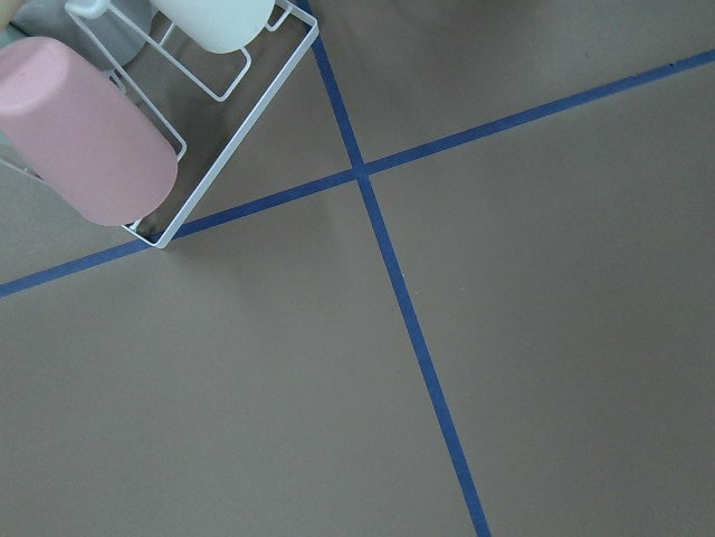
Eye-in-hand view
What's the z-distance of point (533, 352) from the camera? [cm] ~39.6 cm.
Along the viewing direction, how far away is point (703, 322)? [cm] ~39.2 cm.
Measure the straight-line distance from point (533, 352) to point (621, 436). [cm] ~8.8 cm.
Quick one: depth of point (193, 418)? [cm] ~40.2 cm.
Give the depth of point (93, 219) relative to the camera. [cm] ~34.9 cm.
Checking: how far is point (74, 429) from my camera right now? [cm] ~40.5 cm.
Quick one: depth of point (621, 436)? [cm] ~38.5 cm.
